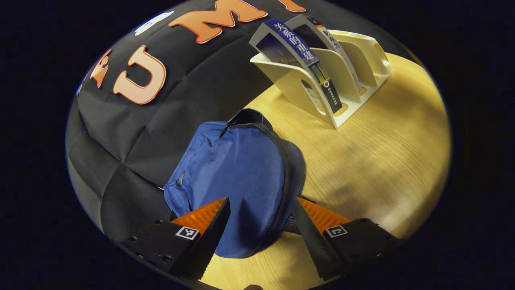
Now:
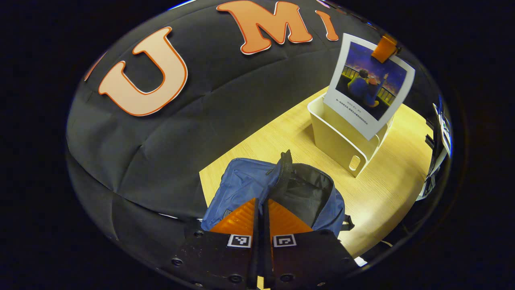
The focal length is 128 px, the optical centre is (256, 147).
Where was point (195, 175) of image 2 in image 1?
hidden
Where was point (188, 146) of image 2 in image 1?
[182, 124]
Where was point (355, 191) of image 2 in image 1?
[337, 150]
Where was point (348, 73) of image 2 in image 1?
moved
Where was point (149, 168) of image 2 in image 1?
[153, 145]
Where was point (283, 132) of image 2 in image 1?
[264, 99]
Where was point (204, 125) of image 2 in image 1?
[189, 104]
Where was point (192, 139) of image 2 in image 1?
[183, 117]
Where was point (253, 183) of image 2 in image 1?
[207, 143]
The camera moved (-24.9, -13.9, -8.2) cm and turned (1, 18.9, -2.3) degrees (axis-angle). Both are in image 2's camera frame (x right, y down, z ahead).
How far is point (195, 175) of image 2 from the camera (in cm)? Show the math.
Same point in image 1: hidden, so can't triangulate
Depth ≈ 62.9 cm
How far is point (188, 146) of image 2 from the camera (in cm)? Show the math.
Same point in image 1: (182, 124)
Lens distortion: too large to triangulate
Depth ≈ 50.5 cm
